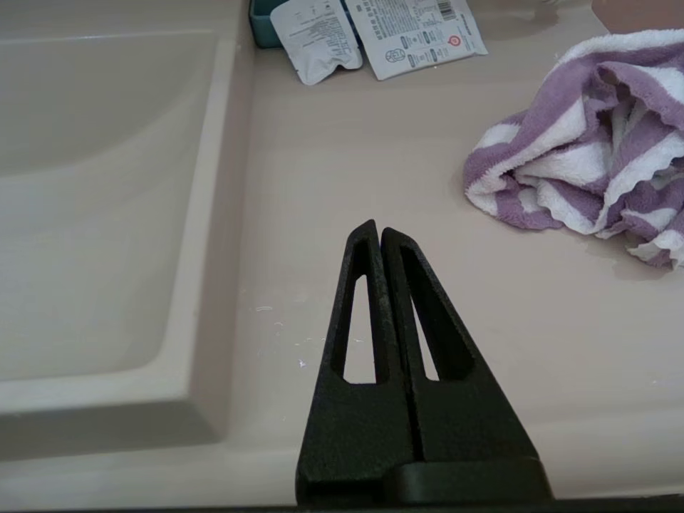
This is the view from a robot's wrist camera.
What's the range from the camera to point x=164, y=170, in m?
Around 0.377 m.

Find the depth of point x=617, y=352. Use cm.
That's 24.8 cm.

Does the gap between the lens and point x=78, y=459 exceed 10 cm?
yes

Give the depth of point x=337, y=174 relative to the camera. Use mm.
Close to 340 mm.

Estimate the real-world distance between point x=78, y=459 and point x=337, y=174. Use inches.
9.4 in

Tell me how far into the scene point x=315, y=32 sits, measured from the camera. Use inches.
Point x=315, y=32 sits about 16.1 in away.

